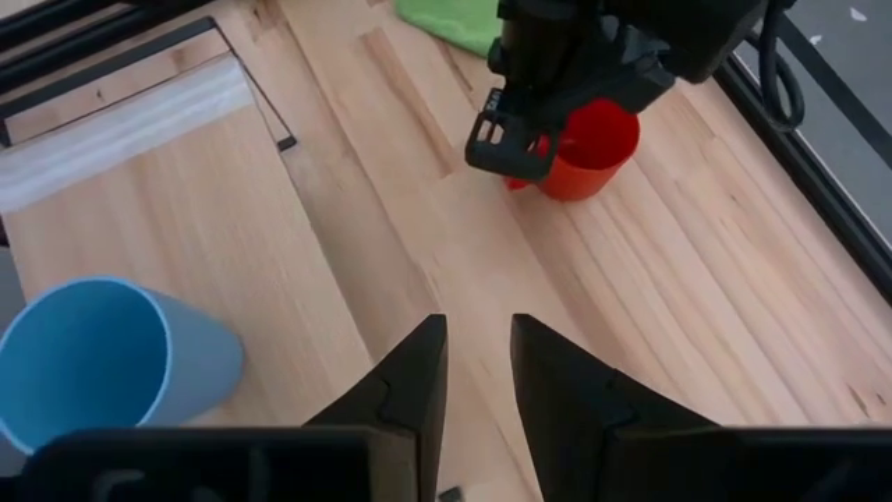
Straight-line range from the fingertips to the cup @ [119, 360]: 0.253m.
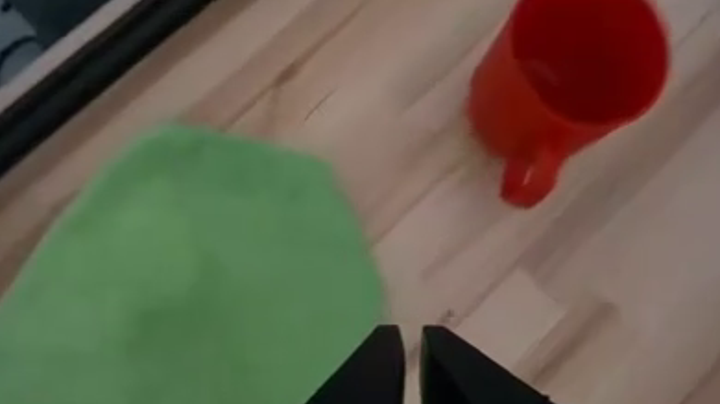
Straight-line range from the fingertips to the red mug: 0.316m.
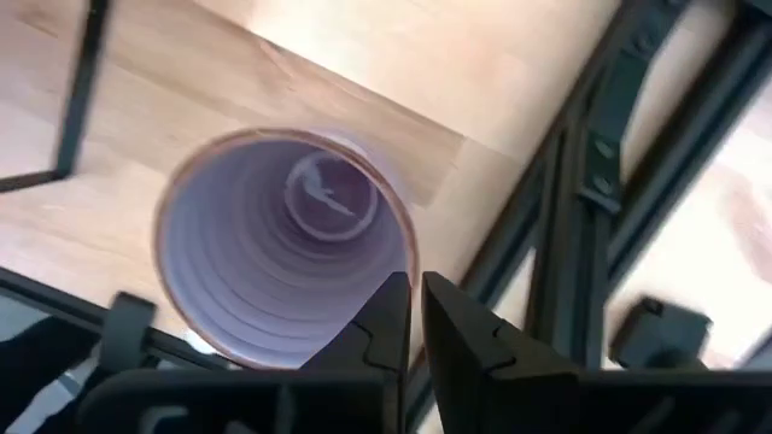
Straight-line range from the fingertips to the purple mug: 0.122m.
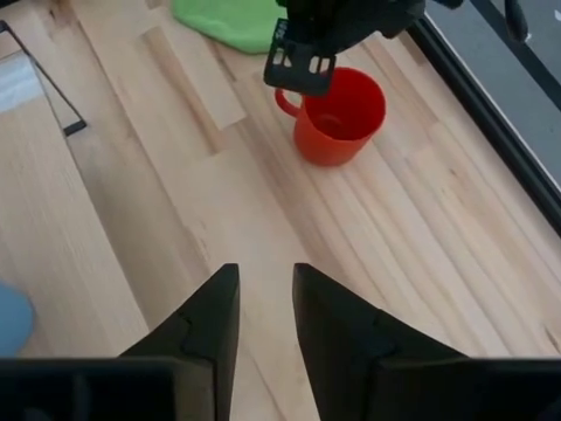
Straight-line range from the fingertips to the red mug: 0.392m.
